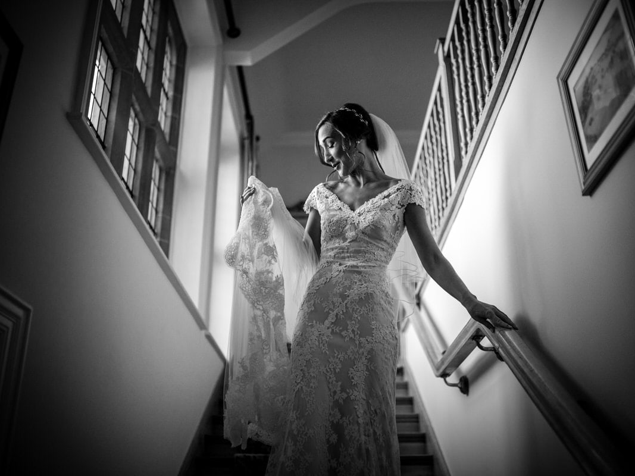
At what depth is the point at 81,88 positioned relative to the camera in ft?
7.69

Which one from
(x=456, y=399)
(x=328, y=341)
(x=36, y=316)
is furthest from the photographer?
(x=456, y=399)

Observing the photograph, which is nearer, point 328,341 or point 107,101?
point 328,341

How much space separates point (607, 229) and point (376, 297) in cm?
93

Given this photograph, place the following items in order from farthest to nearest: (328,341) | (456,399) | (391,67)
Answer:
(391,67) → (456,399) → (328,341)

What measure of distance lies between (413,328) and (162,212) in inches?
89.7

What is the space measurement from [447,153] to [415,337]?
176 cm

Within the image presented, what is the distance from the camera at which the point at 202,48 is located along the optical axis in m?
6.03

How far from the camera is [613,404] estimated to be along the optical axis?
164 centimetres

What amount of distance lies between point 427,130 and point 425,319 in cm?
143

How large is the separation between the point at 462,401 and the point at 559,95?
1.88 metres

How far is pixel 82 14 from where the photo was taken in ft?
8.12

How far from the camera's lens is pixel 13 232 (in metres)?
1.78

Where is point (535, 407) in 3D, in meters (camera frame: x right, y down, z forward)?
(0.79, 0.62, 2.21)

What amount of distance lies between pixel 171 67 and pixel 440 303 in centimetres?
333

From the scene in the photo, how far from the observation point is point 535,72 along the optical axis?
2.21 meters

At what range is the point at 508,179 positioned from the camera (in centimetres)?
252

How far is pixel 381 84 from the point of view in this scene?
848cm

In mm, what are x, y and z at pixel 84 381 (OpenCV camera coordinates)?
(-857, 529, 2261)

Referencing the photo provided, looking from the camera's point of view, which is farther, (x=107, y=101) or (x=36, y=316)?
(x=107, y=101)

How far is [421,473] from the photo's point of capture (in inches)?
145

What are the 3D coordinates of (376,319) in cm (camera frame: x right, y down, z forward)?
(22, 31, 230)

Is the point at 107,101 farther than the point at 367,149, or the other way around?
the point at 107,101
